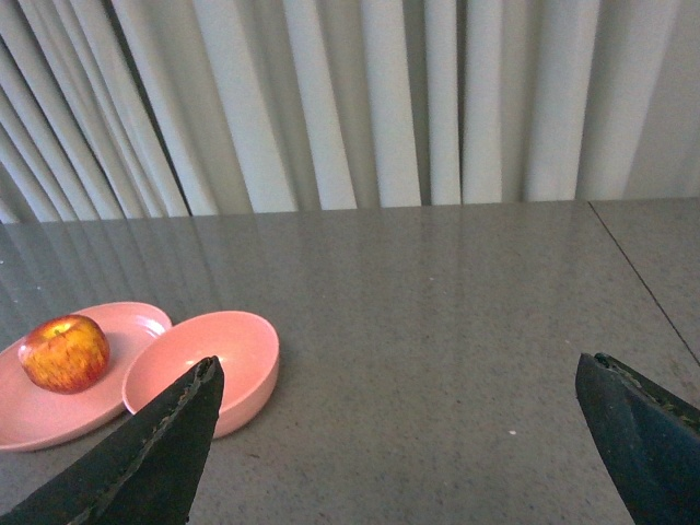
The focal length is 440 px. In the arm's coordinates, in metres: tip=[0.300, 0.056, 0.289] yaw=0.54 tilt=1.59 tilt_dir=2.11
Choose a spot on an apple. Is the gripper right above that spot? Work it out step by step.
Apple: at (65, 352)
Spot straight below the gripper: below the picture
Gap right in the picture: about -0.295 m
Gap up in the picture: about 0.232 m
Picture right, in the arm's axes = (cos(yaw), sin(yaw)) = (cos(0.54), sin(0.54)) = (0.858, 0.514)
Picture up, in the arm's axes = (-sin(yaw), cos(yaw)) = (-0.514, 0.858)
Move = gap right * picture right + gap up * picture up = -0.295 * (0.858, 0.514) + 0.232 * (-0.514, 0.858) = (-0.372, 0.047) m
Target = tip + move = (0.300, 0.056) + (-0.372, 0.047) = (-0.072, 0.103) m
Distance to move = sqrt((-0.372)^2 + 0.047^2) = 0.375 m
Lined up (within 0.02 m)? 0.375 >= 0.02, so no
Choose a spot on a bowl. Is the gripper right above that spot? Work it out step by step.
Bowl: at (243, 363)
Spot straight below the gripper: below the picture
Gap right in the picture: about -0.142 m
Gap up in the picture: about 0.249 m
Picture right, in the arm's axes = (cos(yaw), sin(yaw)) = (cos(0.54), sin(0.54)) = (0.858, 0.514)
Picture up, in the arm's axes = (-sin(yaw), cos(yaw)) = (-0.514, 0.858)
Move = gap right * picture right + gap up * picture up = -0.142 * (0.858, 0.514) + 0.249 * (-0.514, 0.858) = (-0.250, 0.141) m
Target = tip + move = (0.300, 0.056) + (-0.250, 0.141) = (0.050, 0.197) m
Distance to move = sqrt((-0.250)^2 + 0.141^2) = 0.287 m
Lined up (within 0.02 m)? 0.287 >= 0.02, so no
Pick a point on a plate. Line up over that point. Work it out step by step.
Plate: at (33, 428)
Spot straight below the gripper: below the picture
Gap right in the picture: about -0.333 m
Gap up in the picture: about 0.199 m
Picture right, in the arm's axes = (cos(yaw), sin(yaw)) = (cos(0.54), sin(0.54)) = (0.858, 0.514)
Picture up, in the arm's axes = (-sin(yaw), cos(yaw)) = (-0.514, 0.858)
Move = gap right * picture right + gap up * picture up = -0.333 * (0.858, 0.514) + 0.199 * (-0.514, 0.858) = (-0.388, 0.000) m
Target = tip + move = (0.300, 0.056) + (-0.388, 0.000) = (-0.088, 0.056) m
Distance to move = sqrt((-0.388)^2 + 0.000^2) = 0.388 m
Already lined up (within 0.02 m)? 0.388 >= 0.02, so no
